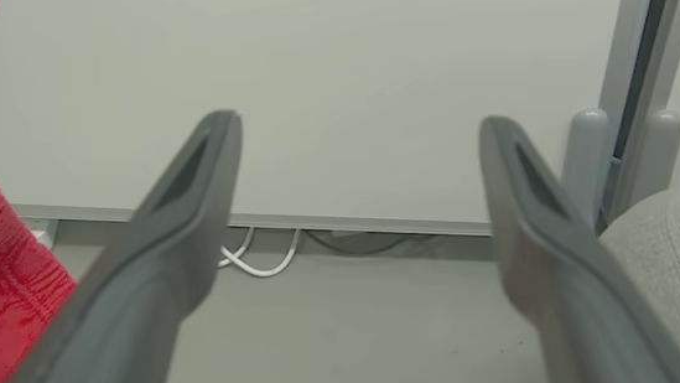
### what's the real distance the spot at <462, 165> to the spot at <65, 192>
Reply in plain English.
I'd say 49 cm.

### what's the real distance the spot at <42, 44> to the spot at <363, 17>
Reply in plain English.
I'd say 35 cm.

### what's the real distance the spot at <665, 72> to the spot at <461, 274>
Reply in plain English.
I'd say 35 cm.

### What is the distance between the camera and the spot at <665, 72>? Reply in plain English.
Looks like 61 cm.

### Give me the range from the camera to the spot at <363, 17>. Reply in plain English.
60 cm, roughly.

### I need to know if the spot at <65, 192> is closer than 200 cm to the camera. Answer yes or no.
yes

